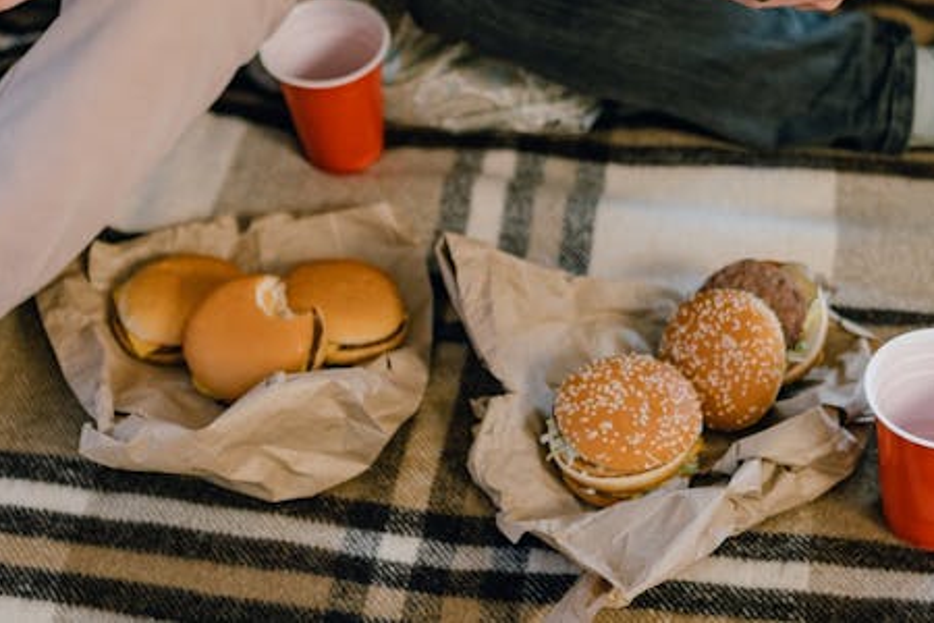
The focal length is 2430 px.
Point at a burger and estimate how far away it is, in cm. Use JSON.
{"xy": [623, 428], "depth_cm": 146.6}
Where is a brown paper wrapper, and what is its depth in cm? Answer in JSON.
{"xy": [665, 516], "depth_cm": 146.5}
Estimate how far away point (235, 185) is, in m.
1.779
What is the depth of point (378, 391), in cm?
156.4
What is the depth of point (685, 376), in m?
1.510
